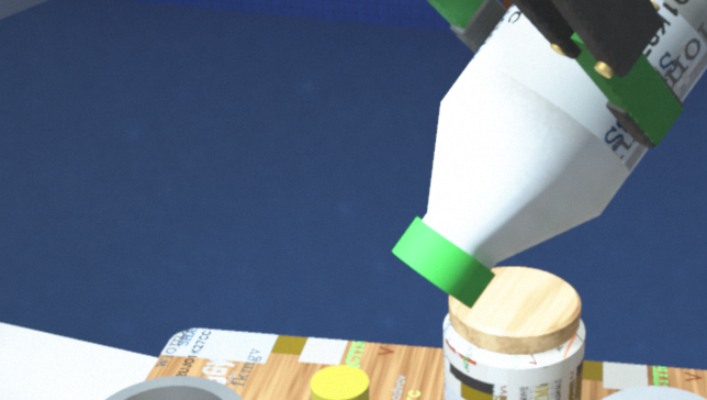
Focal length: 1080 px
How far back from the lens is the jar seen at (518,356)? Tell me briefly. Maybe 581 mm.
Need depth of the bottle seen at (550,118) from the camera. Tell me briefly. Estimated at 302 mm.
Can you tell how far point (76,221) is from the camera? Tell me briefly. About 2721 mm from the camera.
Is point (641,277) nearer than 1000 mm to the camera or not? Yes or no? No
